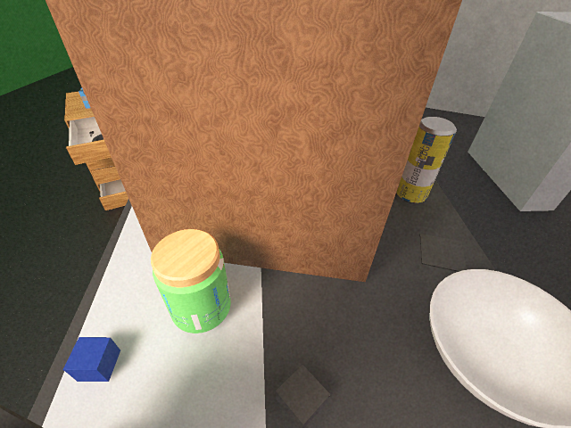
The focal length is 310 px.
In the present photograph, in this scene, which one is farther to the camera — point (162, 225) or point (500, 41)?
point (500, 41)

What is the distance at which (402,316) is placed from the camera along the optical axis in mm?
379

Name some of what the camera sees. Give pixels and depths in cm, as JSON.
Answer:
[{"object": "block", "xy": [93, 359], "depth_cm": 30.3}, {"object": "jar", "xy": [192, 280], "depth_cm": 29.0}, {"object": "can", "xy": [426, 159], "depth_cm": 46.8}, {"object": "bowl", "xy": [506, 344], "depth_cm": 35.3}]

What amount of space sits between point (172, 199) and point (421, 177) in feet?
1.21

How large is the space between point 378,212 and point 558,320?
23.0 centimetres

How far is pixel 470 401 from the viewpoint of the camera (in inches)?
12.34

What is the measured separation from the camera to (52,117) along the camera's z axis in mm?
2289

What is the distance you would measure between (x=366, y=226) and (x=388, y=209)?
0.105ft

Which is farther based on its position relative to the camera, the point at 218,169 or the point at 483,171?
the point at 483,171

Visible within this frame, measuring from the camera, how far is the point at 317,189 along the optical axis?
320 mm

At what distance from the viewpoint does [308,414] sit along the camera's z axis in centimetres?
28.3

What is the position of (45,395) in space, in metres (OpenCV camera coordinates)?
(-0.236, 0.178, 0.309)

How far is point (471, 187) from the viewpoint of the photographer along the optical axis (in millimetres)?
1799

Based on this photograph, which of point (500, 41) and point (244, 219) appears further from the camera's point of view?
point (500, 41)

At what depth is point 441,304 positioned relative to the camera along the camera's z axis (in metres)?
0.36

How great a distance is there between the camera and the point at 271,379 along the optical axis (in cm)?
32.4

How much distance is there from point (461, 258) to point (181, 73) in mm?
422

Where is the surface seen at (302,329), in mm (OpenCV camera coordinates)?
(19, 134, 364)
